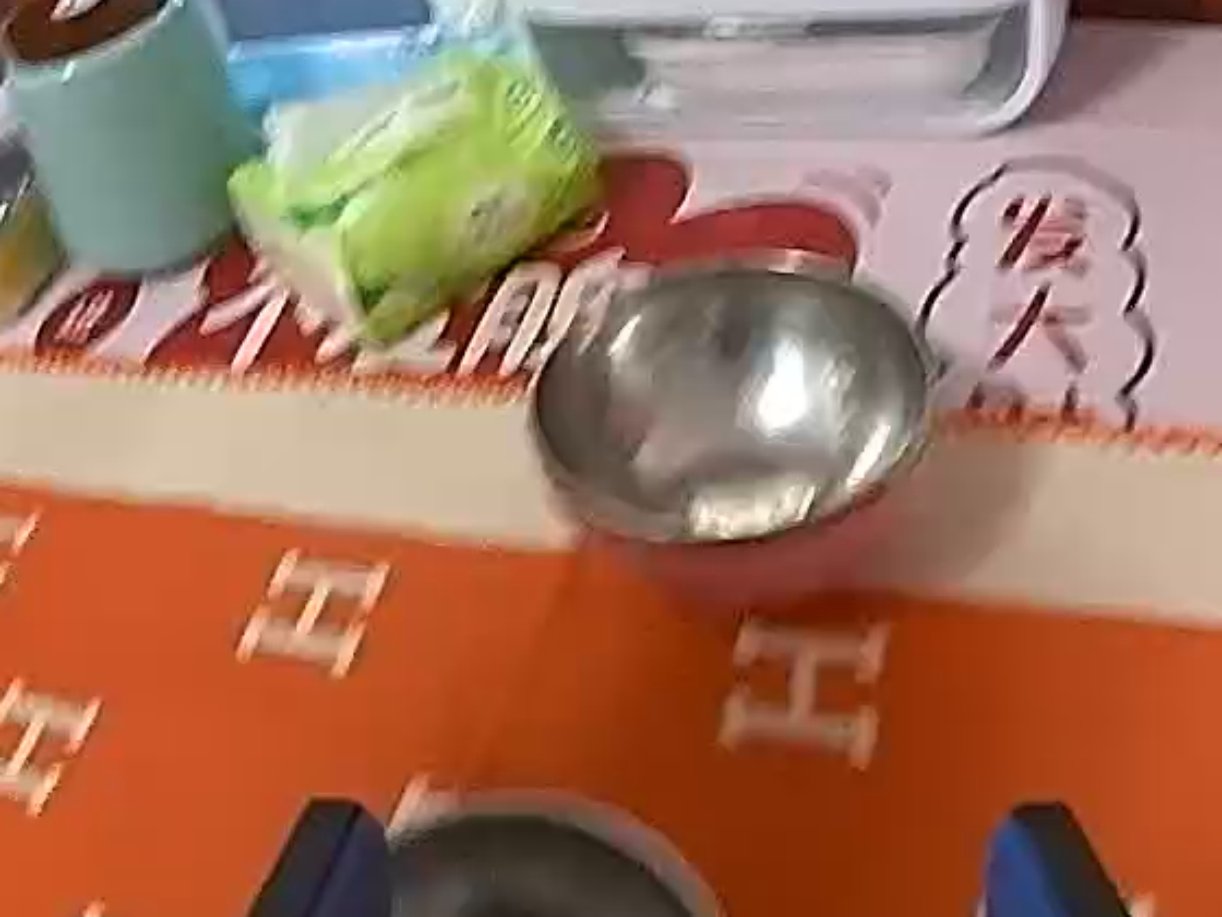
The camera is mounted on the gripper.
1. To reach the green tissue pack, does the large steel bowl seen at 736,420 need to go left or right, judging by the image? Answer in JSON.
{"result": "left"}
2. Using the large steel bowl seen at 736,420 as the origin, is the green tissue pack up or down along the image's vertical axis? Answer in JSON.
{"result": "up"}
